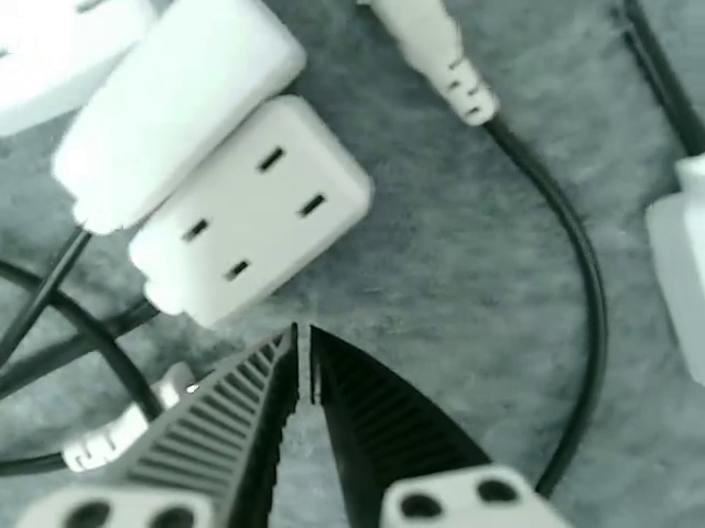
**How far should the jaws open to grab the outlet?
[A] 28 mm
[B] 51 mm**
A

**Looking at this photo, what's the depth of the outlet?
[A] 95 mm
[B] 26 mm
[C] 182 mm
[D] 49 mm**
A

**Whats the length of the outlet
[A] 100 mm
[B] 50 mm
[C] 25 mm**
B

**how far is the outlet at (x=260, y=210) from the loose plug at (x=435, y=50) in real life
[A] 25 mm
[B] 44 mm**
B

